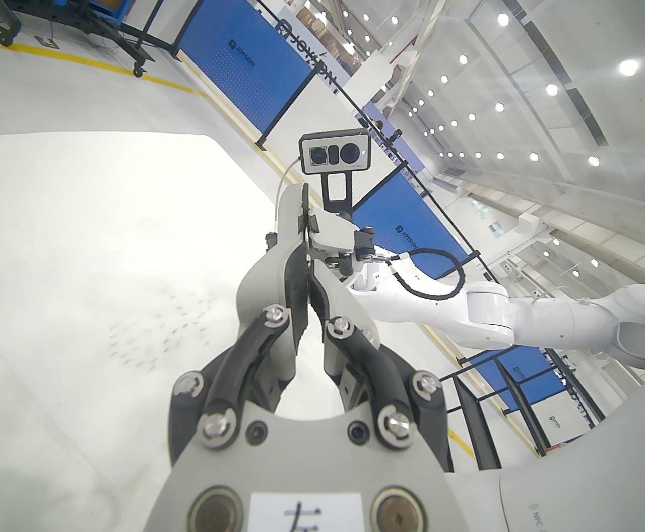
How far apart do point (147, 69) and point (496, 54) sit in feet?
17.010

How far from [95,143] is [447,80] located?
22.435 ft

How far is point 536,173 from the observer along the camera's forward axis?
15.621 ft

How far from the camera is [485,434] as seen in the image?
1814 millimetres

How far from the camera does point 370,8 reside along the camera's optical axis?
4600mm

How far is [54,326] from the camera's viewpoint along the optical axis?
0.200 metres

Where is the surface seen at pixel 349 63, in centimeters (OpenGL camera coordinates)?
(76.3, 444.6, -502.9)

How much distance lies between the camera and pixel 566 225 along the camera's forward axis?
4.235 m

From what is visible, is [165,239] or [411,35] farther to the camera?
[411,35]

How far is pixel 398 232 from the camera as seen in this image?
329.4 cm

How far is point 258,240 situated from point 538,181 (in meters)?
6.741

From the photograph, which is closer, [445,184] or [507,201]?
[507,201]

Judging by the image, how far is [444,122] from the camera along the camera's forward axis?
564.1 cm

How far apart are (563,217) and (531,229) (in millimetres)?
568

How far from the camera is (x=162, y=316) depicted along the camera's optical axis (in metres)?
0.280

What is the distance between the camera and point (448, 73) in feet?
15.764

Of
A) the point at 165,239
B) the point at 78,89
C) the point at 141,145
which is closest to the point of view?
the point at 165,239

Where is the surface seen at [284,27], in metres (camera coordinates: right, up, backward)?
(-0.328, 2.638, -2.492)

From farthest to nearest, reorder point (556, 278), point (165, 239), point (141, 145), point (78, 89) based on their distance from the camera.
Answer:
point (556, 278) → point (78, 89) → point (141, 145) → point (165, 239)

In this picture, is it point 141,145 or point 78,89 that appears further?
point 78,89

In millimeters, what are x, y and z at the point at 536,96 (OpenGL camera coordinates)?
(3692, 2846, -3632)

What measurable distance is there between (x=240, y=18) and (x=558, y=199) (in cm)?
620.2

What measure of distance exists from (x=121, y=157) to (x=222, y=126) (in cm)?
282.7
